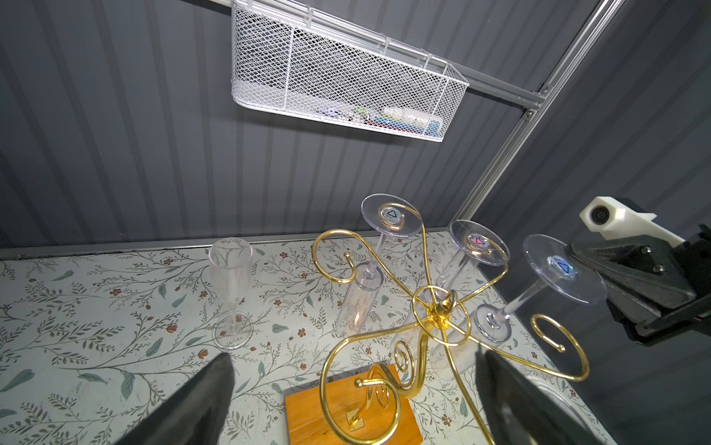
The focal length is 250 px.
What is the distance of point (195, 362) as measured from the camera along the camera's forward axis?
41.9 centimetres

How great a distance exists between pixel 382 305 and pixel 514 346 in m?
0.362

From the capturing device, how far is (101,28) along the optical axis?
33.8 cm

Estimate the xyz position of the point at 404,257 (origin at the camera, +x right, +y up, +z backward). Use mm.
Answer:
(147, -97, -756)

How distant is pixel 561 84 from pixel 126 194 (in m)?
1.051

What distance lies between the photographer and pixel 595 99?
60.5cm

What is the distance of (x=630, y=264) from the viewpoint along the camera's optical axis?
238mm

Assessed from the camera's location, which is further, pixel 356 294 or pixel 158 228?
pixel 158 228

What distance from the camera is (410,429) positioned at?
42.2 cm

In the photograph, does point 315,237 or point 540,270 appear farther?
point 315,237

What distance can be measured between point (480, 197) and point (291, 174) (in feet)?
2.171

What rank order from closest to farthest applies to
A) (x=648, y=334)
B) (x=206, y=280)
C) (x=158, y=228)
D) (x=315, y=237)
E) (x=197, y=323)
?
(x=648, y=334) < (x=197, y=323) < (x=206, y=280) < (x=158, y=228) < (x=315, y=237)

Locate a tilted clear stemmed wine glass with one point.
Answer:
(558,269)

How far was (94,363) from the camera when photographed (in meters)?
0.379

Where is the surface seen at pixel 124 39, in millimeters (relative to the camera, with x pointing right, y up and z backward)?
(-328, 242, -352)

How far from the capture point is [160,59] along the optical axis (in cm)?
37.9

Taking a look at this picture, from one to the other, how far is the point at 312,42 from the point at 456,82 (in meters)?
0.259

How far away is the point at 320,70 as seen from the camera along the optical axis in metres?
0.355
